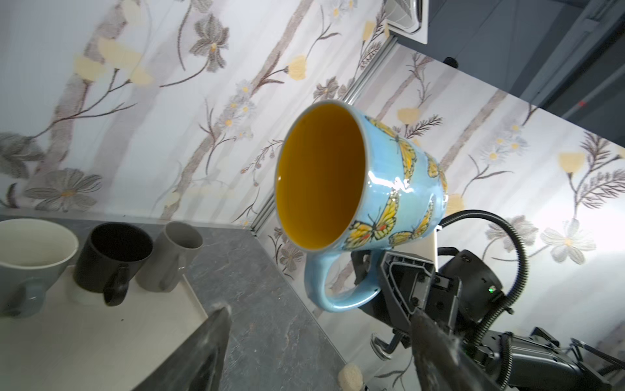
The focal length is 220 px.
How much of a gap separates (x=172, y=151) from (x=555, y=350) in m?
0.788

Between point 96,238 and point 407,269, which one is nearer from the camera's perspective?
point 407,269

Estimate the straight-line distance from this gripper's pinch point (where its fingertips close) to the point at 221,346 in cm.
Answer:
4.1

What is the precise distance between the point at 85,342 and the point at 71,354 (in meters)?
0.017

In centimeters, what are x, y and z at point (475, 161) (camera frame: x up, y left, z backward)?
(9.7, -51.1, -71.1)

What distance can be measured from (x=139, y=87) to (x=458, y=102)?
91.1 centimetres

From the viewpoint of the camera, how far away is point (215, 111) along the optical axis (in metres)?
0.577

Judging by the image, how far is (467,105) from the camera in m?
0.746

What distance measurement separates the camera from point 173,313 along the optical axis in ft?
1.390

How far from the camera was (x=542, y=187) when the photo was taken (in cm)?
63.7

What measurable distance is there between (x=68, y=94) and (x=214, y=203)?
0.425m

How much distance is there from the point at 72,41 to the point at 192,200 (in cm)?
41.0

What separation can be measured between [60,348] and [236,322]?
11.07 inches

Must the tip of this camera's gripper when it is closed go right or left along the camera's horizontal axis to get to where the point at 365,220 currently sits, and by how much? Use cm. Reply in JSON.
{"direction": "right", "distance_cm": 2.3}

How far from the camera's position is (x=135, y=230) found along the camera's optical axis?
0.388 m

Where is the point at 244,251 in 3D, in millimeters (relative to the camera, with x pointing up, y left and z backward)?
(-187, 252, -745)

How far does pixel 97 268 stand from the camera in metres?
0.322

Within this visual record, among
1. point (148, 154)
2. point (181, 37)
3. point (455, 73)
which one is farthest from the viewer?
point (455, 73)

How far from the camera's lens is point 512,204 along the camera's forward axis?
65.6cm

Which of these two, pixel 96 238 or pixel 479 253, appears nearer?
pixel 96 238

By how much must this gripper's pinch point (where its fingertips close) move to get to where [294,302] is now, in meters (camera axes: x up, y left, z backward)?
(-0.289, 0.080, -0.631)

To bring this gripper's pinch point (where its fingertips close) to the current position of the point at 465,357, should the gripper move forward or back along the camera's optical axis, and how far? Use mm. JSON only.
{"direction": "back", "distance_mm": 31}

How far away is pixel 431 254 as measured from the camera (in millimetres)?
224

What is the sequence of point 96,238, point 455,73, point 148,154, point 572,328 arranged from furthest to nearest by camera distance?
point 455,73 → point 572,328 → point 148,154 → point 96,238

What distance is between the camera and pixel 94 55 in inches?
14.63

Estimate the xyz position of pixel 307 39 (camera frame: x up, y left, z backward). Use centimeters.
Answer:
(43.3, 3.2, -65.5)
